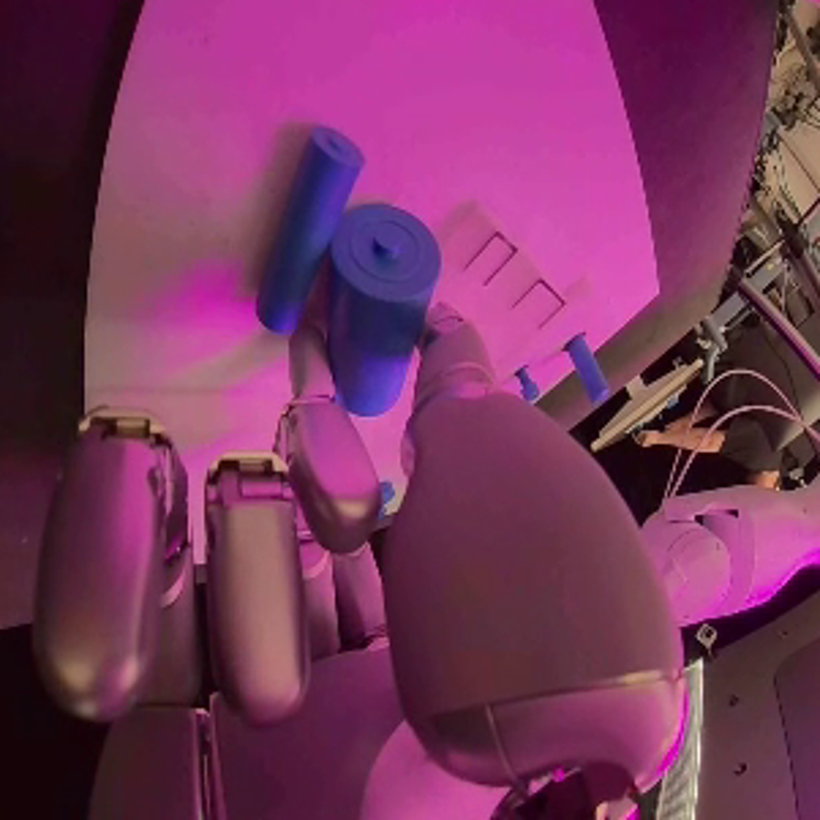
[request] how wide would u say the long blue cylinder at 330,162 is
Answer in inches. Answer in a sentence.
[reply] Side to side, the width of the long blue cylinder at 330,162 is about 0.6 inches.
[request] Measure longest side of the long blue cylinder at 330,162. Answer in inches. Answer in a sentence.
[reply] The length of the long blue cylinder at 330,162 is about 2.0 inches.
